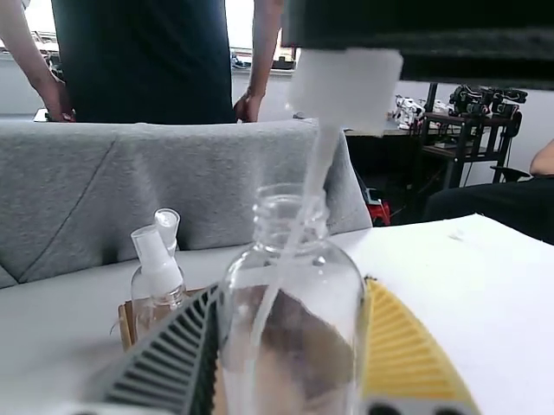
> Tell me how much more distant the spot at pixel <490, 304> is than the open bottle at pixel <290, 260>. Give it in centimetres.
Roughly 34.9 cm.
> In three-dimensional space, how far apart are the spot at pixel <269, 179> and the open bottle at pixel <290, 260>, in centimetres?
Around 40.9 cm, point to point.
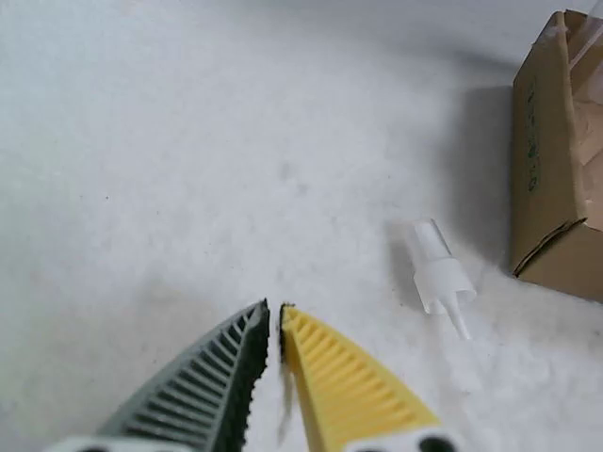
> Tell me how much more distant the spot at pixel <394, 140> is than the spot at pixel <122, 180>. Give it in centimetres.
Roughly 3.5 cm.
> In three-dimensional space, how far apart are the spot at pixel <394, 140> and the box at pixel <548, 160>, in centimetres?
Around 8.1 cm, point to point.
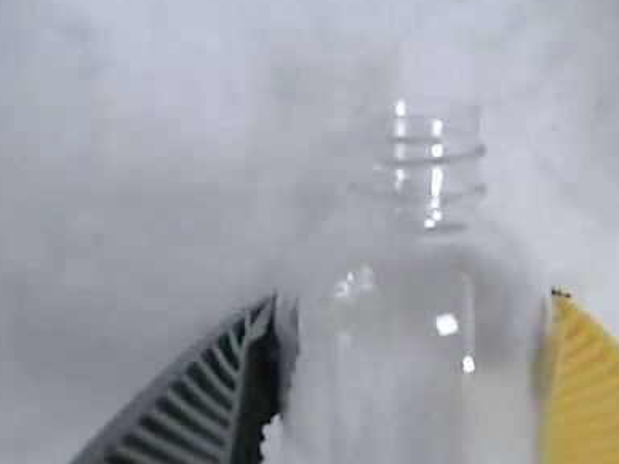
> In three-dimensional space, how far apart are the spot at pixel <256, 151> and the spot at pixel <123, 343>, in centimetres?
Around 4.7 cm, point to point.
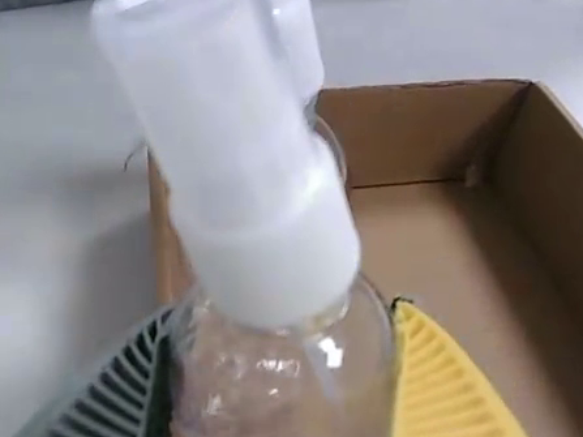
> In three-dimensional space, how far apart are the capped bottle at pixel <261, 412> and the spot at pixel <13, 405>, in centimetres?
Around 13.7 cm, point to point.
